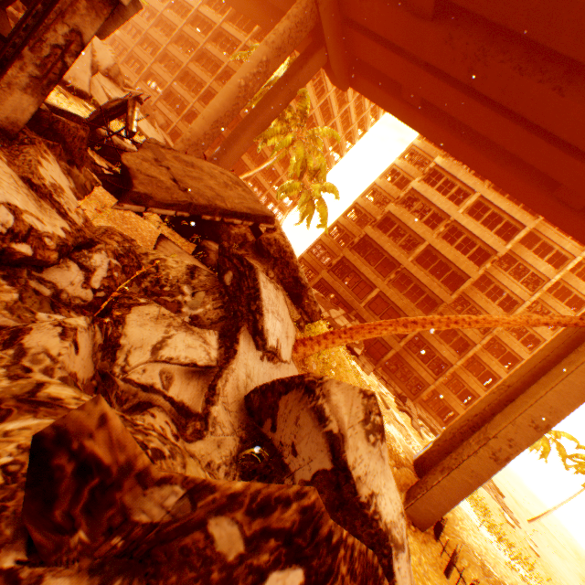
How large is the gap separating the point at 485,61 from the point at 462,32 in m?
1.97

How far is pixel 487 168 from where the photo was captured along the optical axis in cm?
1994

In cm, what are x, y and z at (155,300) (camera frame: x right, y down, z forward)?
(-168, 10, 360)

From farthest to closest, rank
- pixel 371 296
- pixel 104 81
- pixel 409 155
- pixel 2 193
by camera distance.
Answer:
1. pixel 409 155
2. pixel 371 296
3. pixel 104 81
4. pixel 2 193

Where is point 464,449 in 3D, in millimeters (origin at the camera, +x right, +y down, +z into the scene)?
(7488, 6812, 12711)

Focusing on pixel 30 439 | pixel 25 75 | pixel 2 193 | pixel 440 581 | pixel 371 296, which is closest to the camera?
pixel 30 439

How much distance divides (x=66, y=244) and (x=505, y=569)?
20298 millimetres

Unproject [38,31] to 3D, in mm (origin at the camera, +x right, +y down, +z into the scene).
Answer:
(-2685, -2762, 3096)

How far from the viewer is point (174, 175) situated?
604 cm

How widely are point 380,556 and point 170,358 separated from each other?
7.94 ft

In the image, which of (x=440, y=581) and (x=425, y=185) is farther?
(x=425, y=185)

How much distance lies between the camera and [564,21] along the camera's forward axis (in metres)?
10.9

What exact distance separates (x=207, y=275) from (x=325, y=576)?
3.56 meters

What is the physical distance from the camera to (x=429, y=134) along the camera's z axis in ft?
72.0

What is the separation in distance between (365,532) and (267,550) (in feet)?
6.42

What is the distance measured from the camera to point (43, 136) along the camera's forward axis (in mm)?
4523

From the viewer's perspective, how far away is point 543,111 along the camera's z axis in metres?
14.0

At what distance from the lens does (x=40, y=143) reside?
154 inches

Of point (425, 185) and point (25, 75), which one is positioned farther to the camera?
point (425, 185)

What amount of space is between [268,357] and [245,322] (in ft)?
1.97

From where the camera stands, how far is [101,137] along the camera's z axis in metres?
7.33

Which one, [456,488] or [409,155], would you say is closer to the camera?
[456,488]

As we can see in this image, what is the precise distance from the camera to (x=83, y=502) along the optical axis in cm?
85
